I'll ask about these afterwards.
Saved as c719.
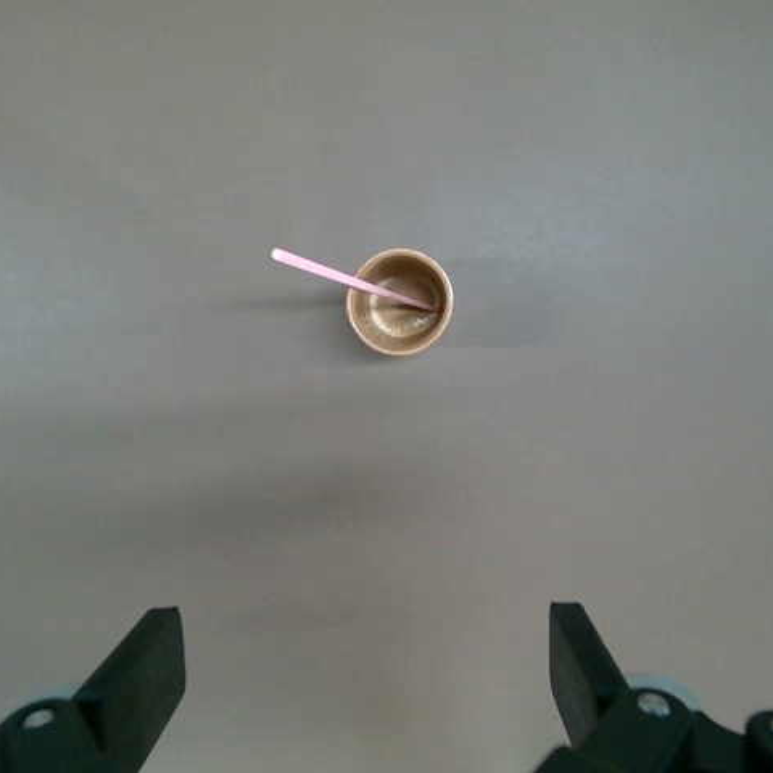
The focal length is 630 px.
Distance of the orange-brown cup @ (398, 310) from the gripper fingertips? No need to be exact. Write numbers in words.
seventeen inches

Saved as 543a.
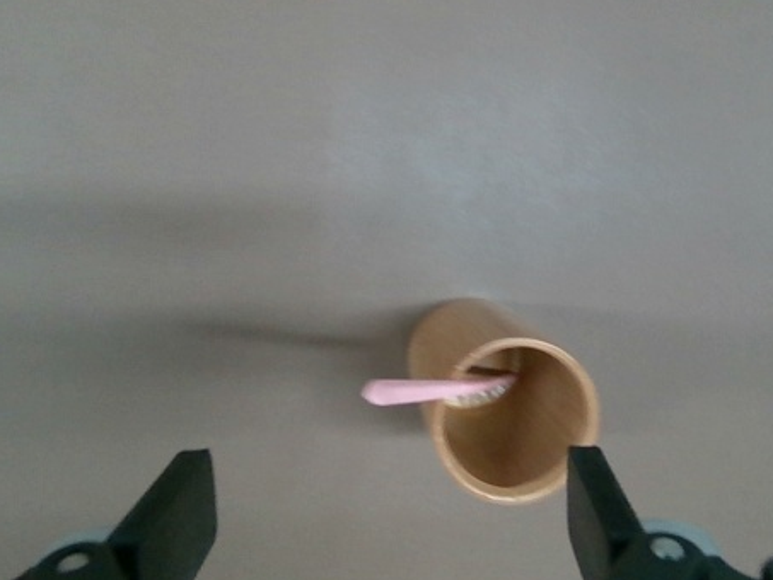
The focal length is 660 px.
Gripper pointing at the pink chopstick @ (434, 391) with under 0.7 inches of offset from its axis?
no

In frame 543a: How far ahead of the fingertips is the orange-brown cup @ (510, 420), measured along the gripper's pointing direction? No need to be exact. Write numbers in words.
eight inches

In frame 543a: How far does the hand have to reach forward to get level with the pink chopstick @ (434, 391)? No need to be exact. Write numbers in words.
five inches

